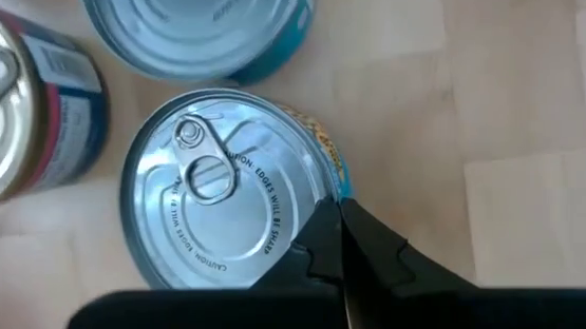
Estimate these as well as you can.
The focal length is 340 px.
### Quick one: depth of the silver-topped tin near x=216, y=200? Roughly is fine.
Approx. 5 inches

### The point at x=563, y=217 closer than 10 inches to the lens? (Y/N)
Y

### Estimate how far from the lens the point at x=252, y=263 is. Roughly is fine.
Approx. 5 inches

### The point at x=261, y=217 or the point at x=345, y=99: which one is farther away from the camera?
The point at x=345, y=99

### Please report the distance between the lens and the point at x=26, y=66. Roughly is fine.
Approx. 5 inches

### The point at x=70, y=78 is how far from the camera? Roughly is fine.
Approx. 6 inches

